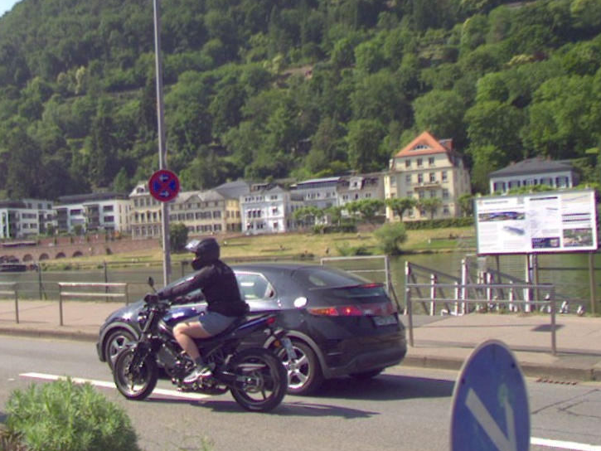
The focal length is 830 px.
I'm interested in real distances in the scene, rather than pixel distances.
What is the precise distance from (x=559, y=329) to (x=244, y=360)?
7188 mm

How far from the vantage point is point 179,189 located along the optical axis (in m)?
15.0

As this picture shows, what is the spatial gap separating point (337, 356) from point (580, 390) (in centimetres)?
335

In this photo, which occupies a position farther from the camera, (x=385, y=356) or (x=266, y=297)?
(x=385, y=356)

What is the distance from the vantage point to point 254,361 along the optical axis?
26.0 feet

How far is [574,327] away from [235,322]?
7663mm

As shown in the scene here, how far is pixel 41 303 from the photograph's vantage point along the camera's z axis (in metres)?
22.6

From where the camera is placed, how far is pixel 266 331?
26.3ft

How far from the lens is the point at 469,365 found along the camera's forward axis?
36.7ft

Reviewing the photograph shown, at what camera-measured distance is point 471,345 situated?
41.1 feet

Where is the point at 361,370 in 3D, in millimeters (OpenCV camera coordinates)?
(609, 1513, 9134)

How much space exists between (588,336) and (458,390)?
4.12 metres

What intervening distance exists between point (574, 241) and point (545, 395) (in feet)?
20.8

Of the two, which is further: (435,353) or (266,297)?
(435,353)

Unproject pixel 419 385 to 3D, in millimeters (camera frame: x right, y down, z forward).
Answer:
(1338, 1815, 10065)

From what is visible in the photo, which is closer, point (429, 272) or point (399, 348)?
point (399, 348)

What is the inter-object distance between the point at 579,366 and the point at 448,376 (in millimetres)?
1465

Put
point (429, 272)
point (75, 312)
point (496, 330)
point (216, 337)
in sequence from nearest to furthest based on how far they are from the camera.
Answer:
point (216, 337) → point (496, 330) → point (429, 272) → point (75, 312)

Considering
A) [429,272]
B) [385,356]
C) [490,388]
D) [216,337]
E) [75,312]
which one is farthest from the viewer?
[75,312]

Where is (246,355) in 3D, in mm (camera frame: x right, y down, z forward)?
(-535, 1219, 8024)

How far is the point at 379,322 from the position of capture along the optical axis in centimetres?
937

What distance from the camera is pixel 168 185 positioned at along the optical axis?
1492 centimetres

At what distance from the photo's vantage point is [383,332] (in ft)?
31.2
